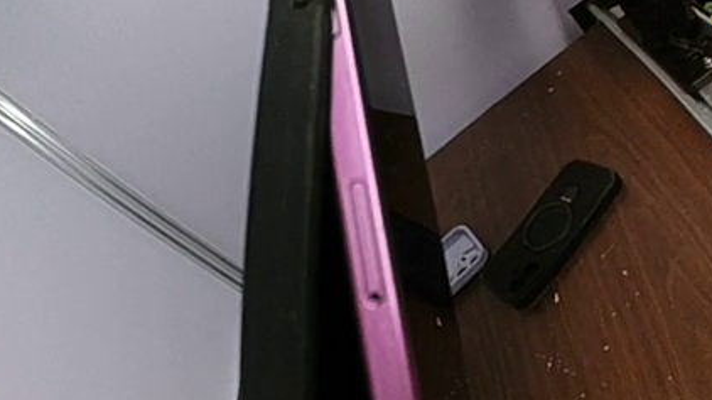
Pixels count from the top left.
The black phone case at pixel x=520, y=272 is the target; the vertical direction the purple-edged phone at pixel x=380, y=176 needs to travel in the image is down.
To place the black phone case at pixel x=520, y=272 at the purple-edged phone at pixel x=380, y=176, the robot would have to move it horizontally to the left in the image.
the depth move for the purple-edged phone at pixel x=380, y=176 to reach the black phone case at pixel x=520, y=272, relative to the camera, is farther
